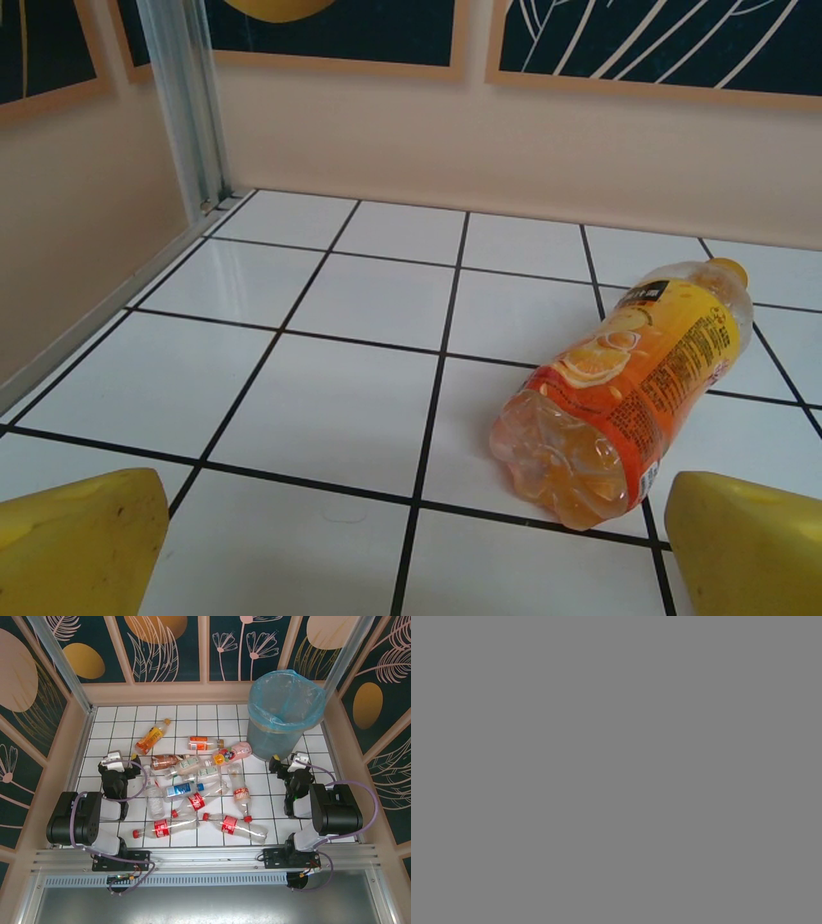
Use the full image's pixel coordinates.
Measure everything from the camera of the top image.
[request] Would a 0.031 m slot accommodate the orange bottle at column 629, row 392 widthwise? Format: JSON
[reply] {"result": false}
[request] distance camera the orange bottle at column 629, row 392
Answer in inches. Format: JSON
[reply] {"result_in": 7.6}
